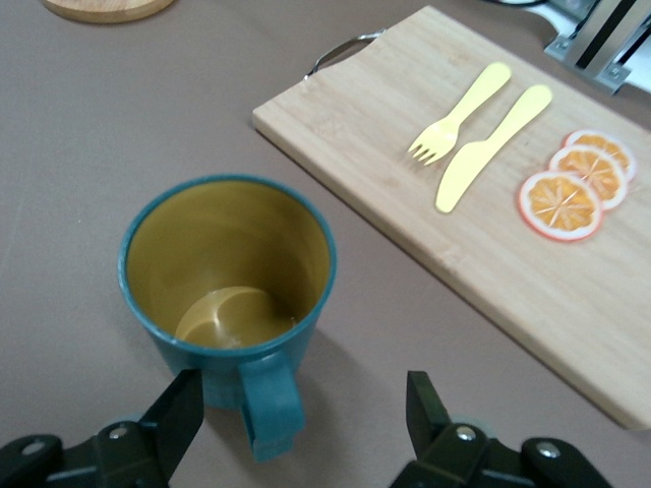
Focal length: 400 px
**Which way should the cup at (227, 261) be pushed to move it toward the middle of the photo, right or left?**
right

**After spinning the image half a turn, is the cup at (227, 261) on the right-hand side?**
yes

